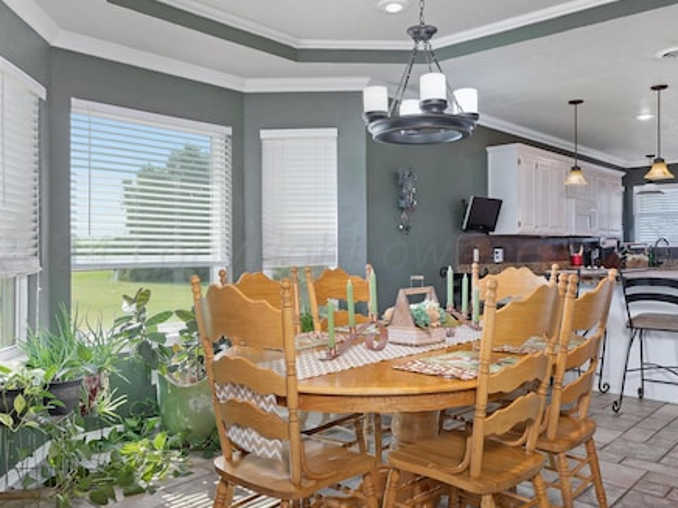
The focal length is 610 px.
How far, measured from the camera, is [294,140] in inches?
190

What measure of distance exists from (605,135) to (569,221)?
42.4 inches

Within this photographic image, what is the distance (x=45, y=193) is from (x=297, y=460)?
261 cm

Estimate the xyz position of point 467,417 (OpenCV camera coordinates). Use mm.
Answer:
(857, 1091, 4095)

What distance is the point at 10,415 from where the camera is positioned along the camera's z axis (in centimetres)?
267

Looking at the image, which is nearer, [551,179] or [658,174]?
[658,174]

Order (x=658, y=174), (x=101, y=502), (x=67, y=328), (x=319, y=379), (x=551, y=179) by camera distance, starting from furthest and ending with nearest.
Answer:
(x=551, y=179) > (x=658, y=174) > (x=67, y=328) > (x=101, y=502) > (x=319, y=379)

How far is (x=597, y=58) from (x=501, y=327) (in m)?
3.18

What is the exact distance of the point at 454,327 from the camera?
2909 millimetres

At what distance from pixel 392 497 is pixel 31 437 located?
2.10 metres

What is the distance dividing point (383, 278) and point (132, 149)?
2163 millimetres

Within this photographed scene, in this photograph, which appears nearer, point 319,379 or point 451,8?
point 319,379

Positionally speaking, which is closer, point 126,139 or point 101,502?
point 101,502

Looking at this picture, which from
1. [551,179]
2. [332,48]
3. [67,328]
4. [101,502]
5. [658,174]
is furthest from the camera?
[551,179]

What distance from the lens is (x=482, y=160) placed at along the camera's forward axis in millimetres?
6324

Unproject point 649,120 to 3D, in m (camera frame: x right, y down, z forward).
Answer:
(3.24, -1.39, 6.40)

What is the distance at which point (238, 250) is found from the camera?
4737mm

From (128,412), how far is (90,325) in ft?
2.00

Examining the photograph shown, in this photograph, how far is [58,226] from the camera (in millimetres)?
3720

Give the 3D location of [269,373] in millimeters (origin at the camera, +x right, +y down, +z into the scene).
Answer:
(-204, 353, 1810)

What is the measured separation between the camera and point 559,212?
714 cm

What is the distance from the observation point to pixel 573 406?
2.85m

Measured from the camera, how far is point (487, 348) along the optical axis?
182 centimetres
